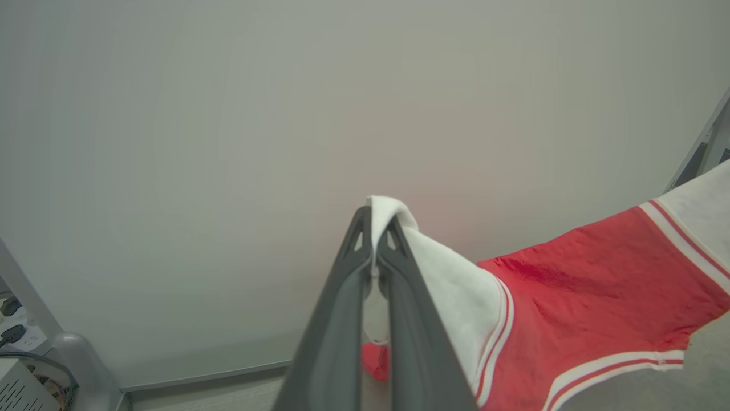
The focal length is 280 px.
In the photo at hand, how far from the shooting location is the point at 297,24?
0.278 meters

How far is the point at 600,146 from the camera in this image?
17.16 inches

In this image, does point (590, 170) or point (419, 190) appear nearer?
point (419, 190)

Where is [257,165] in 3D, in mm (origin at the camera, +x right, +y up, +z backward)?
(-130, 38, -340)

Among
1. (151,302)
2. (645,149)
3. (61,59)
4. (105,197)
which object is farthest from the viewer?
(645,149)

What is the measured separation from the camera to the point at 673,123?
445 mm

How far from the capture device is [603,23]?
346 millimetres

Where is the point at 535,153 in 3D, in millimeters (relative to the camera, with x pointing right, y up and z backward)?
(258, 64, -413)

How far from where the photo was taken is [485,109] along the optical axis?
0.364 meters

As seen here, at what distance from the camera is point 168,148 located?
0.311 meters

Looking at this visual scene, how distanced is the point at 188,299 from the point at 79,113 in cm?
28.5

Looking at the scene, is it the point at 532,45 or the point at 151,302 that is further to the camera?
the point at 151,302

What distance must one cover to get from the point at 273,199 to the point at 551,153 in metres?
0.415

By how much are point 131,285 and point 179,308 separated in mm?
75

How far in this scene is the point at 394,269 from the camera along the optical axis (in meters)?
0.077

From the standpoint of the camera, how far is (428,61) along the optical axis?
1.053ft

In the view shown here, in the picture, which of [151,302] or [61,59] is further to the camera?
[151,302]

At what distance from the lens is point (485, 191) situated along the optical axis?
0.428m

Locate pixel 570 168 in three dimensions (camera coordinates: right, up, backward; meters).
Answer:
(0.334, 0.045, -0.443)

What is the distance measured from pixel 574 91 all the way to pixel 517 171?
0.132 metres

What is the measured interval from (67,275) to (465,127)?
0.579 meters

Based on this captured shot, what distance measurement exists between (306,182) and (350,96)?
0.121 meters

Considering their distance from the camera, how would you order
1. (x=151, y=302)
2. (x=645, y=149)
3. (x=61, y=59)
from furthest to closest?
1. (x=645, y=149)
2. (x=151, y=302)
3. (x=61, y=59)
